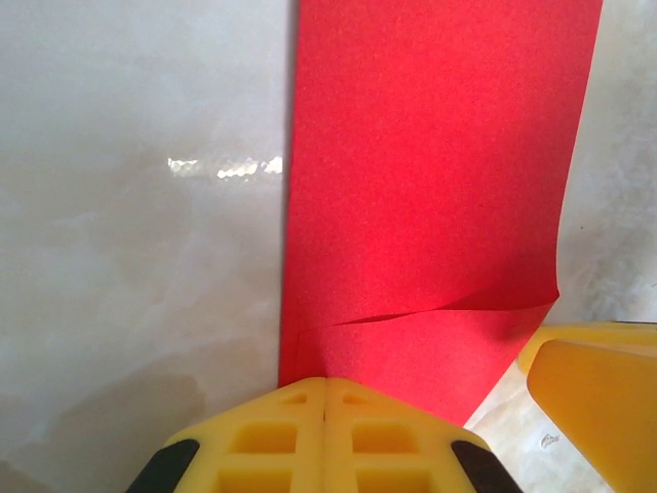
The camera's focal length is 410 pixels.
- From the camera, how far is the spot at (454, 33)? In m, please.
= 0.089
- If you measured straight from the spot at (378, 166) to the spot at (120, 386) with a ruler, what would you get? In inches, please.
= 2.6
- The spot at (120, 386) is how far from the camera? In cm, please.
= 7.1
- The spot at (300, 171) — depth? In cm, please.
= 7.8
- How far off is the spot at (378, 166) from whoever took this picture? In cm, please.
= 8.7
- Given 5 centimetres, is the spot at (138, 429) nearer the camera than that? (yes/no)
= no
